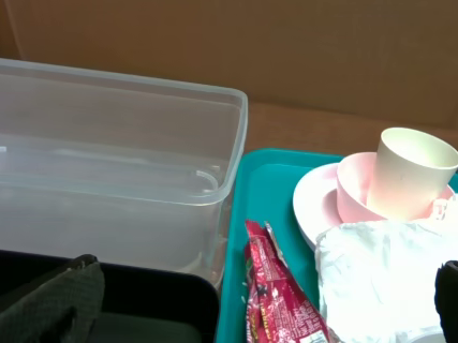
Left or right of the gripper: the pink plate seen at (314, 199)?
right
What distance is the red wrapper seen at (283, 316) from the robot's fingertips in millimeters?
177
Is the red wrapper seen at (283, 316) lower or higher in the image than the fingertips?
lower
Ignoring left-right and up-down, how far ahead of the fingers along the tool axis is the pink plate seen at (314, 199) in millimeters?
241
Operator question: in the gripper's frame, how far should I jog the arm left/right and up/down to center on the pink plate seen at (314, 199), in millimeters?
right 47, then down 138
